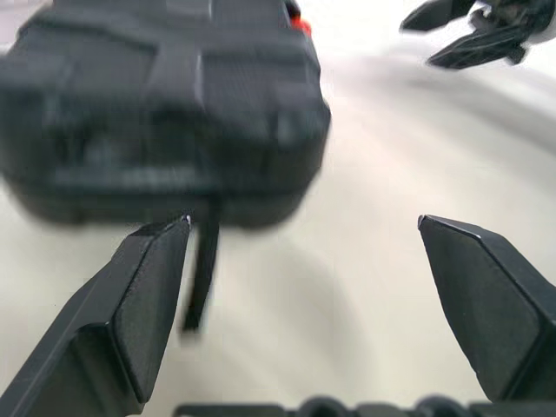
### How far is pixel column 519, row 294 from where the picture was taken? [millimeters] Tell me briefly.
Seen from the camera, pixel column 519, row 294 lies at a depth of 64 millimeters.

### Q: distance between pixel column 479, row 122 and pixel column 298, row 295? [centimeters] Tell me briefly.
A string stretched from pixel column 479, row 122 to pixel column 298, row 295 would measure 23.3 centimeters.

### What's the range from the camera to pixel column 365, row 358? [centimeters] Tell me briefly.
Pixel column 365, row 358 appears at a camera distance of 12.8 centimeters.

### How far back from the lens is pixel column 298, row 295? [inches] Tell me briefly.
Looking through the camera, pixel column 298, row 295 is about 5.4 inches away.

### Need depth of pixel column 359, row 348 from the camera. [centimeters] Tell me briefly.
The distance from the camera to pixel column 359, row 348 is 13.0 centimeters.

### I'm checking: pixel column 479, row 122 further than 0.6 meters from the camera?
no

